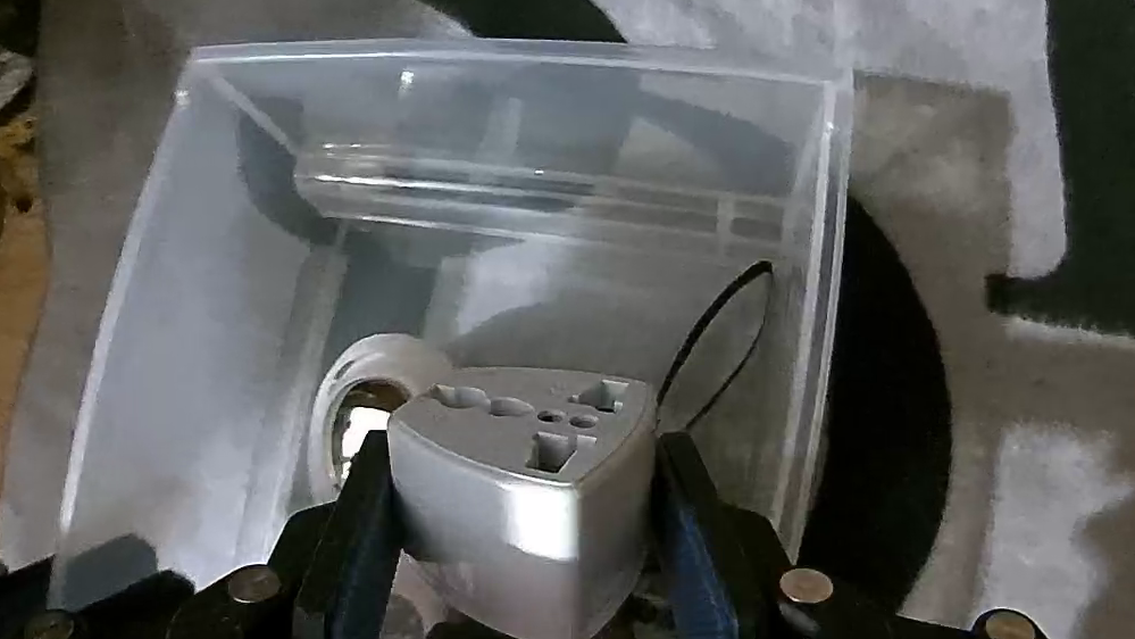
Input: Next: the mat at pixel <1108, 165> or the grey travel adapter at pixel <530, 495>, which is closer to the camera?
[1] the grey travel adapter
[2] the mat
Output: [1]
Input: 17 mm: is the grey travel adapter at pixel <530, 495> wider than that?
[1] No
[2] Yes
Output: [2]
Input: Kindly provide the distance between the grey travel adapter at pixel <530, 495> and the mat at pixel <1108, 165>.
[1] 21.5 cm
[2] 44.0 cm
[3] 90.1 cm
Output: [1]
